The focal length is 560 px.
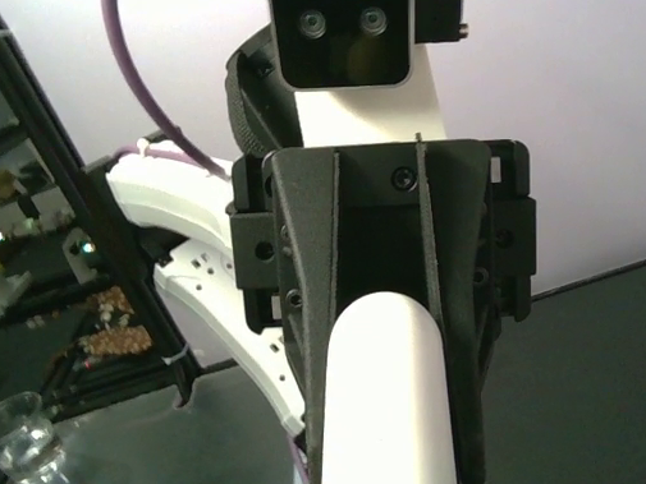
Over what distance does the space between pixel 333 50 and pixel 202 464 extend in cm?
63.1

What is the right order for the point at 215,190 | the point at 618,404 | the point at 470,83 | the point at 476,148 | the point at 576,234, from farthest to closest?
the point at 576,234 > the point at 470,83 > the point at 618,404 > the point at 215,190 > the point at 476,148

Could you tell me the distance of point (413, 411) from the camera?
0.320 feet

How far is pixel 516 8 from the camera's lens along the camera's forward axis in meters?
0.615

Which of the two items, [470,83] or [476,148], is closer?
[476,148]

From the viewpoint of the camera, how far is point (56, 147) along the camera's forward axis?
2.196 feet

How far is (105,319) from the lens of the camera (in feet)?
3.498

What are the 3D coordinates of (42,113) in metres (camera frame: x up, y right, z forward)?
(0.147, -0.315, 0.652)

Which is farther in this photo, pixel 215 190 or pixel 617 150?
pixel 617 150

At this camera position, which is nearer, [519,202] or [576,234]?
[519,202]

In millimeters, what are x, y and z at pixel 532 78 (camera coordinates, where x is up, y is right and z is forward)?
(202, 259, 653)

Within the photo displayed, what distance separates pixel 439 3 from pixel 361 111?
0.041 metres

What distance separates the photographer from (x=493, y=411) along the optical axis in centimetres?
60.1

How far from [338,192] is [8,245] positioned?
4.485 ft

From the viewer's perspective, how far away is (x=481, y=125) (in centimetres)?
68.0

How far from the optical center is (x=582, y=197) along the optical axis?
726 millimetres

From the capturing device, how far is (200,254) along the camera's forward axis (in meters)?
0.507

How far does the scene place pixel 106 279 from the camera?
122.6cm

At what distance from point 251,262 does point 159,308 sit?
2.059ft

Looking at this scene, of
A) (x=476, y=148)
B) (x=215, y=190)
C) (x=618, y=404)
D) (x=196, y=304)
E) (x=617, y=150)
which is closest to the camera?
(x=476, y=148)

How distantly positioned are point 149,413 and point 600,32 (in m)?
0.780

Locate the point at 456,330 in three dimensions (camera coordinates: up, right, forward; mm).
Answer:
(-20, 30, 125)

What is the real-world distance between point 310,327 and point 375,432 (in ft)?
0.116
